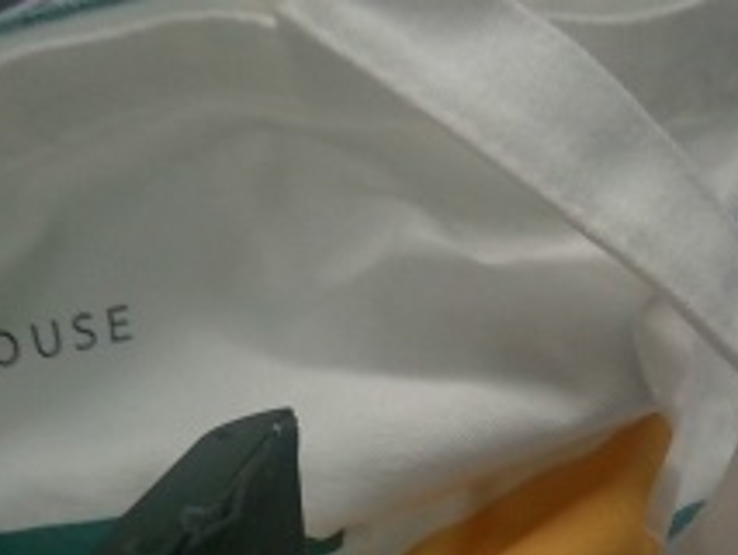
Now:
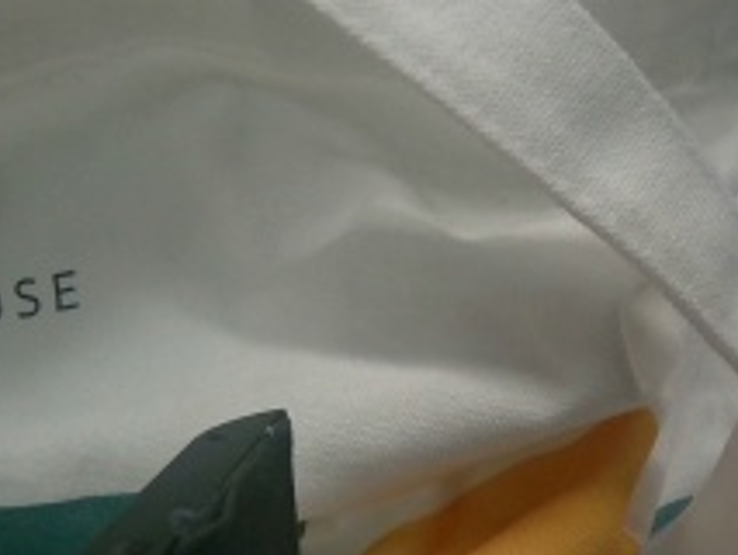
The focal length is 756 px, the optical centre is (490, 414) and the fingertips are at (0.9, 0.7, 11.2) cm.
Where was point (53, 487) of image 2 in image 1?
[115, 502]
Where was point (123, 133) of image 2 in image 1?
[177, 180]
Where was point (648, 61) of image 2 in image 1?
[651, 97]
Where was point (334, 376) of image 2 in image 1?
[370, 392]
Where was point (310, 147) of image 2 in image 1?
[345, 186]
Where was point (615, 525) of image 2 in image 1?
[634, 524]
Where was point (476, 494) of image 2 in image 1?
[504, 500]
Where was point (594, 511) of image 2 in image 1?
[614, 512]
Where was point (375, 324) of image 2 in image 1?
[407, 343]
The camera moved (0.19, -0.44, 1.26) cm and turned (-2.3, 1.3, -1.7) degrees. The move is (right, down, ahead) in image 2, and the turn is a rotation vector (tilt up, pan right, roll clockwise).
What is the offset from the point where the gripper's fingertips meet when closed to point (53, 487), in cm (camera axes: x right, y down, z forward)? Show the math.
In image 1: (115, 502)
Lens distortion: small
Corrected for the turn = (115, 502) rotated by (2.3, -1.3, 1.7) degrees = (93, 461)
Parallax in x = 93 − 53 = 40 px
Pixels from centre = 93 − 490 = -397 px
Depth = (focal length × move right − pixels from centre × move ahead) ÷ parallax = (756 × 0.19 − (-397) × 1.26) ÷ 40 = (143.64 − (-500.22)) ÷ 40 = 643.86 ÷ 40 = 16.1 cm
Right of the camera = (x − centre x) × depth ÷ focal length = (53 − 490) × 16.1 ÷ 756 = -9.3 cm
Down from the camera = (y − centre y) × depth ÷ focal length = (487 − 414) × 16.1 ÷ 756 = 1.6 cm
Offset = (right, down, depth) − fingertips = (-9.3, 1.6, 16.1) − (0.9, 0.7, 11.2) = (-10.2, 0.9, 4.9) cm
Would the fingertips close on that exact spot? no
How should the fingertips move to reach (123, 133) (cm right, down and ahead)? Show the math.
In image 1: (177, 180)
Lens distortion: small
Corrected for the turn = (177, 180) rotated by (2.3, -1.3, 1.7) degrees = (160, 134)
Parallax in x = 160 − 123 = 37 px
Pixels from centre = 160 − 490 = -330 px
Depth = (focal length × move right − pixels from centre × move ahead) ÷ parallax = (756 × 0.19 − (-330) × 1.26) ÷ 37 = (143.64 − (-415.8)) ÷ 37 = 559.44 ÷ 37 = 15.1 cm
Right of the camera = (x − centre x) × depth ÷ focal length = (123 − 490) × 15.1 ÷ 756 = -7.3 cm
Down from the camera = (y − centre y) × depth ÷ focal length = (133 − 414) × 15.1 ÷ 756 = -5.6 cm
Offset = (right, down, depth) − fingertips = (-7.3, -5.6, 15.1) − (0.9, 0.7, 11.2) = (-8.2, -6.3, 3.9) cm
Would the fingertips close on that exact spot? no
